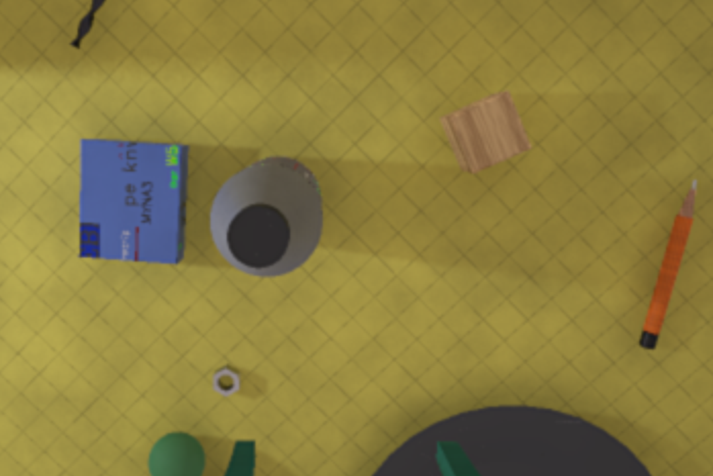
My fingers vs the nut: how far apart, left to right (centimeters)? Something like 6.6cm left.
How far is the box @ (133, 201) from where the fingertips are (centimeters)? I estimate 36.1cm.
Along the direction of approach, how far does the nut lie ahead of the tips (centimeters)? 35.8cm along the approach axis.
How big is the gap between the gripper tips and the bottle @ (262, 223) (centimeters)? I'd put it at 19.1cm.
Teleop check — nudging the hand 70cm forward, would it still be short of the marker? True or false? False
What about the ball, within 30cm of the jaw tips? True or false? False
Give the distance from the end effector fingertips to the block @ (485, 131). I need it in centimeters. 34.2cm.
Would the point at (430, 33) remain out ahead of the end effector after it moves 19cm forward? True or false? True
